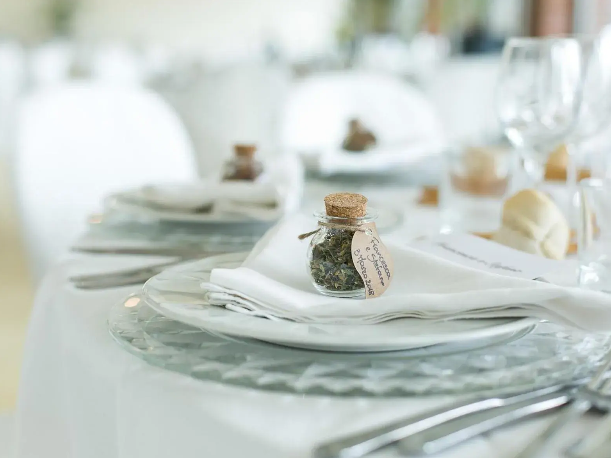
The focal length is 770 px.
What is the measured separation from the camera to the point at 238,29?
263 inches

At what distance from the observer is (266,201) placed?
888 millimetres

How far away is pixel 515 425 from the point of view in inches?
15.0

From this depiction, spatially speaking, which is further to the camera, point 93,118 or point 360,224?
point 93,118

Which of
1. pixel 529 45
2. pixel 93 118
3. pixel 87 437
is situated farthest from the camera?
pixel 93 118

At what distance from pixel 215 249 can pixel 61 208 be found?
66 cm

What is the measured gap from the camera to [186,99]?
2.84 metres

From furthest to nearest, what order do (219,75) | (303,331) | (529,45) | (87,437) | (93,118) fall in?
(219,75) → (93,118) → (529,45) → (87,437) → (303,331)

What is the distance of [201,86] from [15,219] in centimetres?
189

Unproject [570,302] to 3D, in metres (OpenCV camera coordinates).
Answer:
(0.16, 0.04, 0.46)

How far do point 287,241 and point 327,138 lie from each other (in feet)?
4.87

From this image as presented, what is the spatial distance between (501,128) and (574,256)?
0.20 meters

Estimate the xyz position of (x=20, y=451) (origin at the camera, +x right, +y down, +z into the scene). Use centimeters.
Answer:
(-25, 20, 68)

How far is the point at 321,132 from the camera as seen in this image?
2080 mm

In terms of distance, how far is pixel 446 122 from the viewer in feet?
11.3

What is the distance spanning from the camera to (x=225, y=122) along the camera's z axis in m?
2.86

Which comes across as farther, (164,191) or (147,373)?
(164,191)

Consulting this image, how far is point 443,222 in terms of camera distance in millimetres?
927

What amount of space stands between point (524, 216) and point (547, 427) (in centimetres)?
36

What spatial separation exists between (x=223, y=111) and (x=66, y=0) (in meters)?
4.22

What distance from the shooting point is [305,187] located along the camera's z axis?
3.87ft

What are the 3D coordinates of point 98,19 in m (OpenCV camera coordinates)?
(-1.78, -1.80, 6.56)

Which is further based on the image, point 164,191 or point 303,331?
point 164,191
